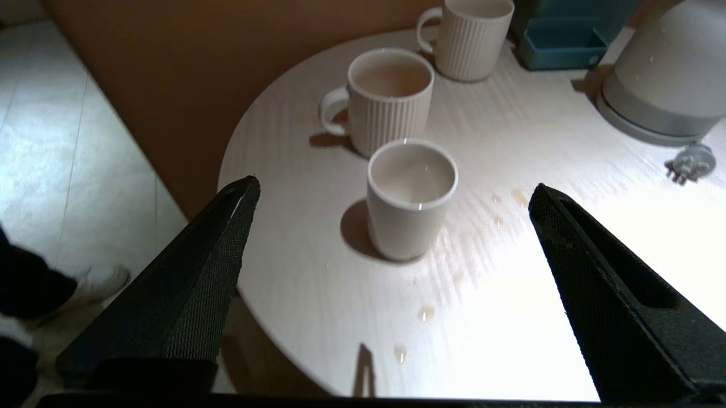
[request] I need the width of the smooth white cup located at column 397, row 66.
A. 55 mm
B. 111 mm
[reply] B.
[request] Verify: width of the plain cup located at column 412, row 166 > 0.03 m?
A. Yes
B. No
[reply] A.
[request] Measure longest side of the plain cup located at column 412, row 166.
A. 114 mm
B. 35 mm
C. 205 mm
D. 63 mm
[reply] A.
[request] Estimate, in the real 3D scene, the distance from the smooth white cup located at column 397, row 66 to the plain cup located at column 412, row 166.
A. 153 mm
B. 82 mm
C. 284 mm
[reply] A.
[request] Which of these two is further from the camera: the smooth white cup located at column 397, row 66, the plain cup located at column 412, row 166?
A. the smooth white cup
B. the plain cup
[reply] A.
